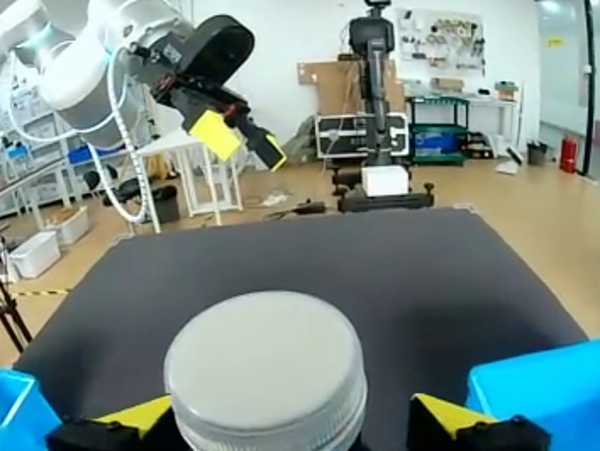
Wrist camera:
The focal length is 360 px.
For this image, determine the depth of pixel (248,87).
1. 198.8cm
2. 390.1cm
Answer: 2
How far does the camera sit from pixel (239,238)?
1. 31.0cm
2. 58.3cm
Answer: 2
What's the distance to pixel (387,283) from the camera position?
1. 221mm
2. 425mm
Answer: 2
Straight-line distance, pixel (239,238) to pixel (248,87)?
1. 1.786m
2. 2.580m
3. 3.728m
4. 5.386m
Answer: 3
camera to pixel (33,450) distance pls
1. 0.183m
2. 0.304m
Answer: 1
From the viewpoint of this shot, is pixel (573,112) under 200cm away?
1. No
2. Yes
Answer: 1
